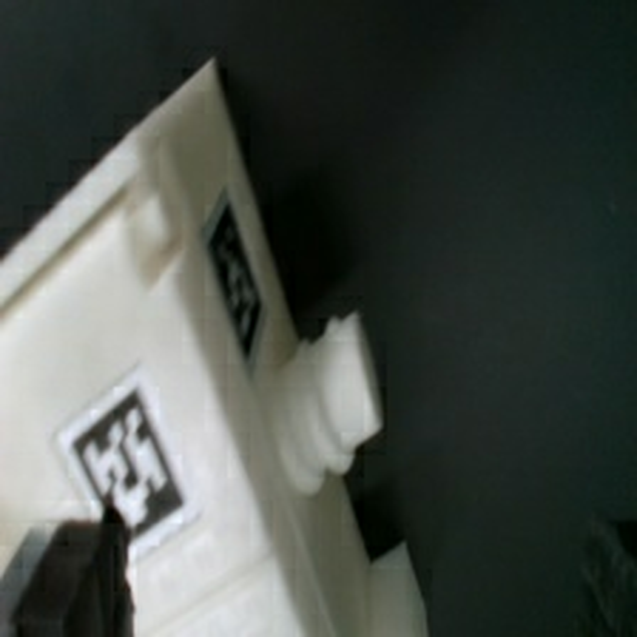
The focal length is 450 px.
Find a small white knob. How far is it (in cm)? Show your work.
Location: (336, 399)
Endpoints: (275, 420), (376, 391)
Size in pixels = sqrt((376 - 275)^2 + (420 - 391)^2) = 105 px
Physical size: about 2.8 cm
Distance from the camera = focal length * physical size / size in pixels = 450 * 2.8 / 105 = 12.0 cm
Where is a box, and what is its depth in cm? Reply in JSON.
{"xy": [143, 342], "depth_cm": 9.6}
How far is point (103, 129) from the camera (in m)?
0.14
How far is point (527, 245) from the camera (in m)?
0.15
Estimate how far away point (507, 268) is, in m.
0.15
